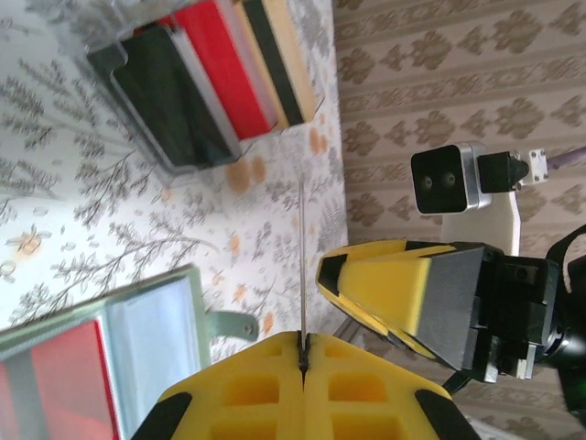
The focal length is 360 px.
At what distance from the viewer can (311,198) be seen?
0.513 metres

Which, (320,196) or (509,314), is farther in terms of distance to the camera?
(320,196)

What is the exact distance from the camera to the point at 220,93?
0.725 feet

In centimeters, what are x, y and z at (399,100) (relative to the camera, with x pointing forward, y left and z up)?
(67.1, -19.5, 22.7)

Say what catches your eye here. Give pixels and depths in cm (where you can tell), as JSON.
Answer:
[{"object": "rack", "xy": [206, 73], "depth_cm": 21.3}, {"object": "card", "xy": [302, 261]}]

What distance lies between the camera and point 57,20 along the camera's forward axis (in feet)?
0.622

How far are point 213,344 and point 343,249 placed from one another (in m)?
0.165

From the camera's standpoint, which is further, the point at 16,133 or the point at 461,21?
the point at 461,21

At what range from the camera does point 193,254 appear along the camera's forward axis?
282 millimetres

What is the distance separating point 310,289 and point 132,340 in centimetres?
30.8

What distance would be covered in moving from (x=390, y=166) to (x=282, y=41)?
50.7 centimetres

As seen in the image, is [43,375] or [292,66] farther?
[292,66]

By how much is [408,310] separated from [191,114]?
0.166m

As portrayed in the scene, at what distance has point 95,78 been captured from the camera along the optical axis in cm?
20.9

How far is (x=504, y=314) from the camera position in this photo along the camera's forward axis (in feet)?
0.576

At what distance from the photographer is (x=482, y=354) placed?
17.5 centimetres

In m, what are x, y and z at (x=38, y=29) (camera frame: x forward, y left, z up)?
(0.181, 0.131, 0.097)

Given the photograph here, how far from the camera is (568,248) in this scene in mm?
232
